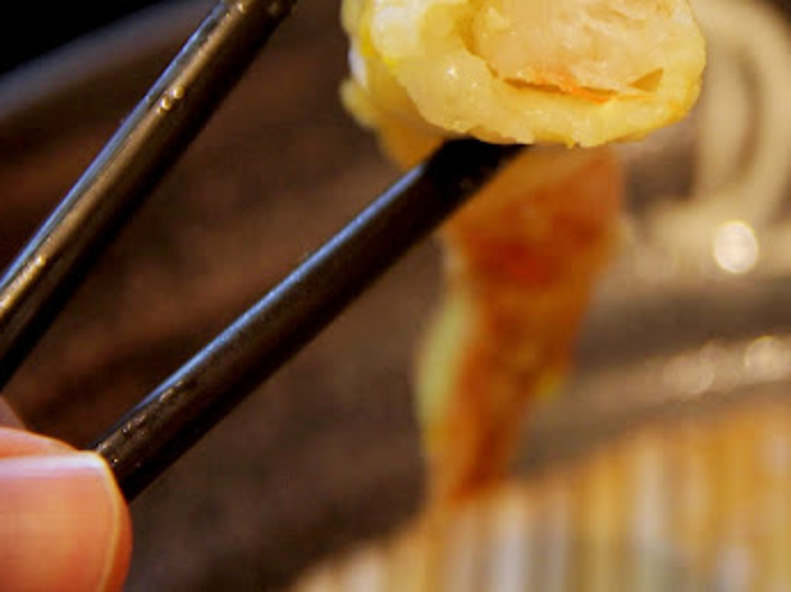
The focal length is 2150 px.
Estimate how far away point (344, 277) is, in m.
0.21
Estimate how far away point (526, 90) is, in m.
0.20
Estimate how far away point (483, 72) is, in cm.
19.3
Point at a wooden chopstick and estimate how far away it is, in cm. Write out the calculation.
Location: (291, 314)
Edge pixels: (113, 469), (497, 145)
Span in the image = √((497 − 113)² + (469 − 145)²) = 502 px
Real span ≈ 4.8 cm
Depth = focal length × real span ÷ span in the image = 2150 × 4.8 ÷ 502 = 20.6 cm
